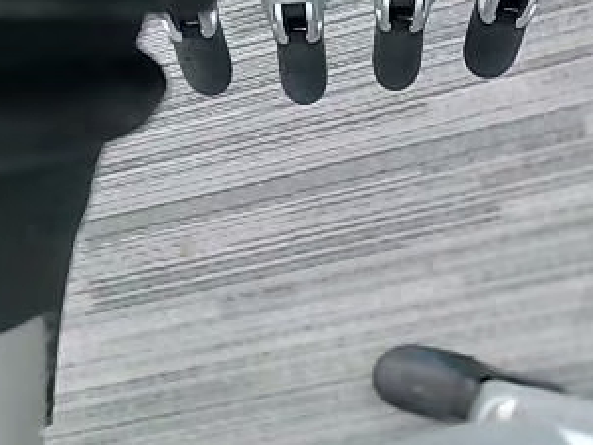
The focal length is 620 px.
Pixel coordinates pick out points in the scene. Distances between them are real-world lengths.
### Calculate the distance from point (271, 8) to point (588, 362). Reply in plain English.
Measured point to point, point (271, 8) and point (588, 362) are 53.3 cm apart.

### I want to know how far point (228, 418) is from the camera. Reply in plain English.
The distance between the lens and point (228, 418) is 62.3 cm.

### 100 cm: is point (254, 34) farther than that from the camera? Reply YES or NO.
NO

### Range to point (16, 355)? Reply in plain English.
Judging by eye, point (16, 355) is 7.3 cm from the camera.

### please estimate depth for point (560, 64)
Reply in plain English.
Point (560, 64) is at a depth of 60.1 cm.

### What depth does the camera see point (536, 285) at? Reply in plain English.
In this image, the depth of point (536, 285) is roughly 59.1 cm.

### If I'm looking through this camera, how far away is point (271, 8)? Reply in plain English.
Along the camera's viewing axis, point (271, 8) is 16.0 cm out.

